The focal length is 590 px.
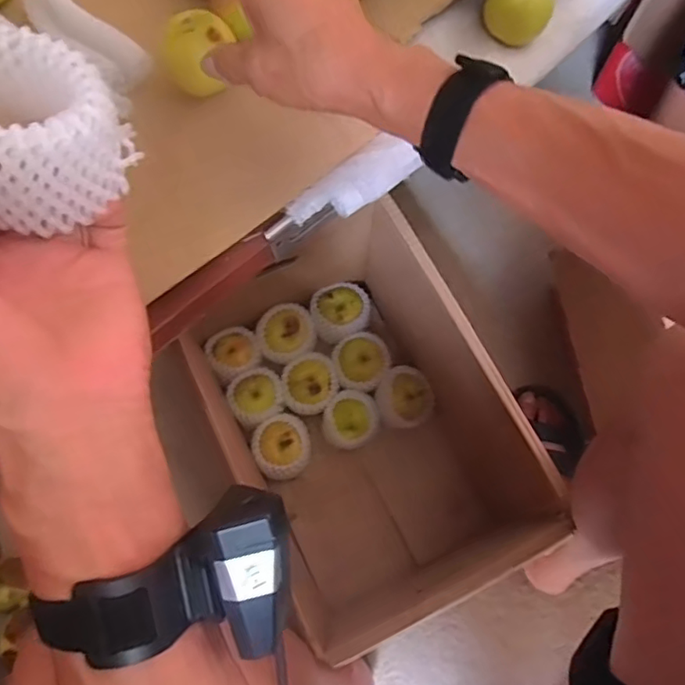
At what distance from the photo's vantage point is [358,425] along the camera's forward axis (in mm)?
757

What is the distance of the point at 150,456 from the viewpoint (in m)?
0.247

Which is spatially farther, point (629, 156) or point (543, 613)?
point (543, 613)

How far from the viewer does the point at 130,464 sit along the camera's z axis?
239mm

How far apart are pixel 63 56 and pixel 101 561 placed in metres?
0.198

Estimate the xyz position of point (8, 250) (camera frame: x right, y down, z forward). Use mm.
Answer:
(-149, -41, 263)

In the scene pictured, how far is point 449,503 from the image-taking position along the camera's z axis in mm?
761

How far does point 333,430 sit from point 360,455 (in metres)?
0.050

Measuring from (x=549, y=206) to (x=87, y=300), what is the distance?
229 millimetres

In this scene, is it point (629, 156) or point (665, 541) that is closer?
point (629, 156)

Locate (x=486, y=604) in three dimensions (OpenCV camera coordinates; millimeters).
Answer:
(183, 331, 747)

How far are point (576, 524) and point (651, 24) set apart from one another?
699mm

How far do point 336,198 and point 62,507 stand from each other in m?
0.288

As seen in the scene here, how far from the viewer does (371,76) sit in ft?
1.048

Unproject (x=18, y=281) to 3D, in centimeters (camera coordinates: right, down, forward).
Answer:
(-13.9, -2.6, 25.5)

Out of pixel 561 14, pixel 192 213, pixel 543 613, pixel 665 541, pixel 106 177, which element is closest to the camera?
pixel 106 177

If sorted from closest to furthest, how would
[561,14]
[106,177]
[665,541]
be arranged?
[106,177], [665,541], [561,14]

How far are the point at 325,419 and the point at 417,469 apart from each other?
0.138m

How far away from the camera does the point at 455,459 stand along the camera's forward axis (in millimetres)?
774

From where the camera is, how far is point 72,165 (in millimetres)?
228

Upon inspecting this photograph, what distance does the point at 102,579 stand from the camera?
0.232 meters

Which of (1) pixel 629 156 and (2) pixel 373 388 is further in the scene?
(2) pixel 373 388

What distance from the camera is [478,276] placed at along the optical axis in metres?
0.854
